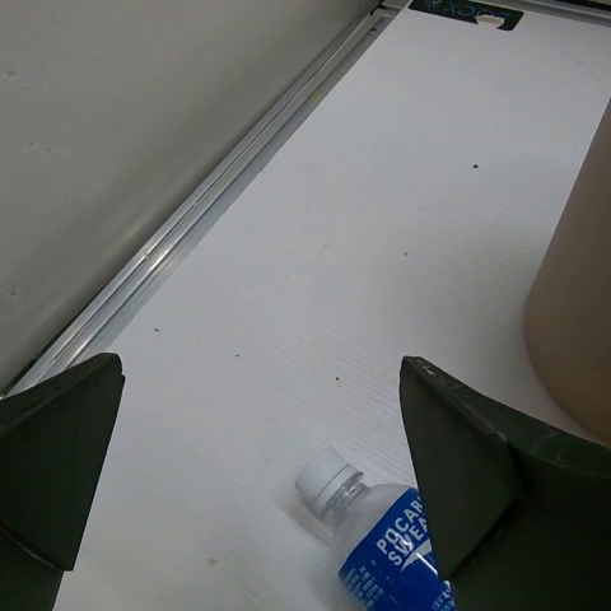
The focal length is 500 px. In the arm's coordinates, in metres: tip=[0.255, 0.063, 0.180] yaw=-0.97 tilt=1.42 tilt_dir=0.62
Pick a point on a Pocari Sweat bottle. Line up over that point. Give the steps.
Pocari Sweat bottle: pixel (382, 547)
Going straight down, the gripper lands at: (295, 471)
Gap right in the image ≈ 0.041 m
Gap up in the image ≈ -0.039 m
Image right, in the arm's axes = (cos(yaw), sin(yaw)) = (cos(-0.97), sin(-0.97)) = (0.565, -0.825)
Image up, in the arm's axes = (-sin(yaw), cos(yaw)) = (0.825, 0.565)
Move = gap right × image right + gap up × image up = 0.041 × (0.565, -0.825) + (-0.039) × (0.825, 0.565) = (-0.009, -0.056) m
Goal = tip + move = (0.255, 0.063) + (-0.009, -0.056) = (0.246, 0.007) m
Length of the move = √((-0.009)² + (-0.056)²) = 0.057 m
Already lined up (within 0.02 m)? 0.057 ≥ 0.02, so no
